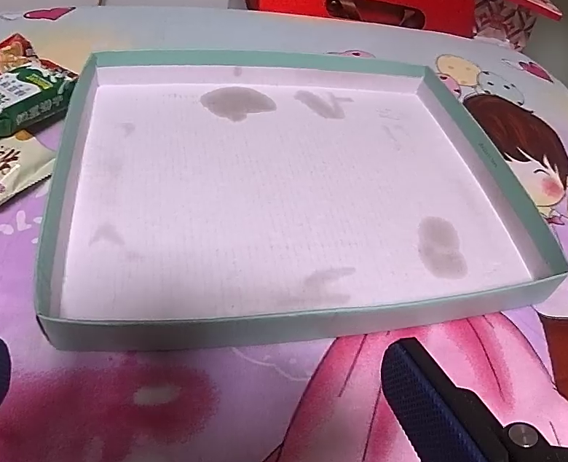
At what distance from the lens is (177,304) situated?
8.35 inches

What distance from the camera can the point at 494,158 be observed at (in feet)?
1.01

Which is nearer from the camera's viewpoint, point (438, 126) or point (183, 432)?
point (183, 432)

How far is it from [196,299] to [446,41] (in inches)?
17.55

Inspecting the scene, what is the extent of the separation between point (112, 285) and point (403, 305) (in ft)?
0.47

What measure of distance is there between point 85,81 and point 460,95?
13.37 inches

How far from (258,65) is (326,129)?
79 mm

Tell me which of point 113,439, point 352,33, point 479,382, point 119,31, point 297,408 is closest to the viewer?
point 113,439

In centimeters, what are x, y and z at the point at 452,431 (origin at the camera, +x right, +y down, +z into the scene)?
(3.6, 4.0, 8.1)

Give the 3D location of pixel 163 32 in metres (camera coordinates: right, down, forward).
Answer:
(-0.112, -0.194, 0.396)

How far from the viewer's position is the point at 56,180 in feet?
0.71

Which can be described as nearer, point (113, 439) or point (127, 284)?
point (113, 439)

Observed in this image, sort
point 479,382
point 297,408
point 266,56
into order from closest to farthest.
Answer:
point 297,408
point 479,382
point 266,56

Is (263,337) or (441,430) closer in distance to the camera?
(441,430)

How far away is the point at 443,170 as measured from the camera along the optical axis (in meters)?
0.32

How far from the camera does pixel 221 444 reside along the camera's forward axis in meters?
0.17

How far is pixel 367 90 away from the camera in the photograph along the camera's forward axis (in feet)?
1.25

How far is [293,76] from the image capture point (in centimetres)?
35.7

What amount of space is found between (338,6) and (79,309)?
0.52 m

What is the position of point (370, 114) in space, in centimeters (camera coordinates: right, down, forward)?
(7.3, -9.3, 35.4)

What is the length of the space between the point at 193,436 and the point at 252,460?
27mm

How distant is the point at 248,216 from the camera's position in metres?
0.26

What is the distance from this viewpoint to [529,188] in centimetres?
32.3
